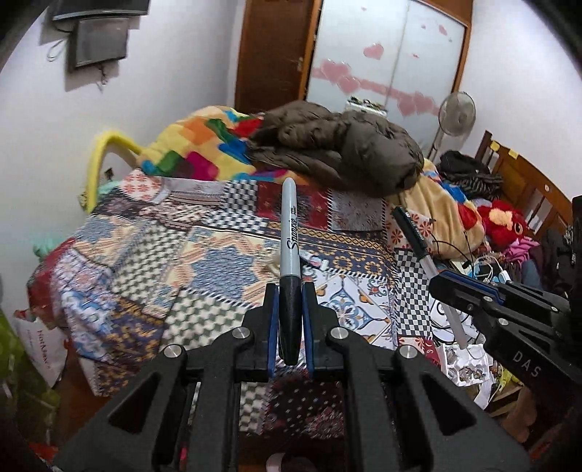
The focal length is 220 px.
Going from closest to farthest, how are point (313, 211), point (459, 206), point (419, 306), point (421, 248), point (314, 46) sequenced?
point (421, 248) < point (419, 306) < point (313, 211) < point (459, 206) < point (314, 46)

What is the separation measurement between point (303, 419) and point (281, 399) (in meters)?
0.060

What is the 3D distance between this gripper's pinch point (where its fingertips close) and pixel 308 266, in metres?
0.322

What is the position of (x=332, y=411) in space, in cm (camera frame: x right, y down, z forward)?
(7.0, 30.6, 28.9)

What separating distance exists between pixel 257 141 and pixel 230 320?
60.6cm

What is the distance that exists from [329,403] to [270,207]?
501 mm

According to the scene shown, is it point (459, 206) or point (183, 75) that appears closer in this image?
point (459, 206)

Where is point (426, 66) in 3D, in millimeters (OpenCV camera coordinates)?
(1323, -1638, 1412)

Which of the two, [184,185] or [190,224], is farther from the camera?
[184,185]

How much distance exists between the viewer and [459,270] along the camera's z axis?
61.8cm

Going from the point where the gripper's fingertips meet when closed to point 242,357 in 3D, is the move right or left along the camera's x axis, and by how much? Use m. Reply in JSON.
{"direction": "left", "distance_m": 0.017}

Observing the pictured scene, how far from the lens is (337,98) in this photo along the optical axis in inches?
71.63

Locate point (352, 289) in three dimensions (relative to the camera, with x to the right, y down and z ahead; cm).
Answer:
(12.0, 10.9, 41.8)

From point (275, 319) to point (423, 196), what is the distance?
2.385 feet

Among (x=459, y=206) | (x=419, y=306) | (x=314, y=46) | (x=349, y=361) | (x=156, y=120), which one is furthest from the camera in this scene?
(x=314, y=46)

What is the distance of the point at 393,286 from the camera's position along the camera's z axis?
480mm

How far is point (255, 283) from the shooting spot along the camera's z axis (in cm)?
40.4

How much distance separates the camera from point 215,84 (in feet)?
6.586

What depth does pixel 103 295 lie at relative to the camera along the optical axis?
0.303m

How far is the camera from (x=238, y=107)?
256.3cm

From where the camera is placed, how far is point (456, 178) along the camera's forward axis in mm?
1049

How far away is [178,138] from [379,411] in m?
0.886

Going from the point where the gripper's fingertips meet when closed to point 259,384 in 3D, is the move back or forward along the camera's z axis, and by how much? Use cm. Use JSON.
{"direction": "forward", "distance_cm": 17.2}

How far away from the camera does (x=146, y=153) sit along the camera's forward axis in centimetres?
67.8

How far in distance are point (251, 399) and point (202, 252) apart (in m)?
0.306

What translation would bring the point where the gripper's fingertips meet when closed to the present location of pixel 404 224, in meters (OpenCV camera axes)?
(0.090, -0.042, 0.031)

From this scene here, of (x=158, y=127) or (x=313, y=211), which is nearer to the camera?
(x=313, y=211)
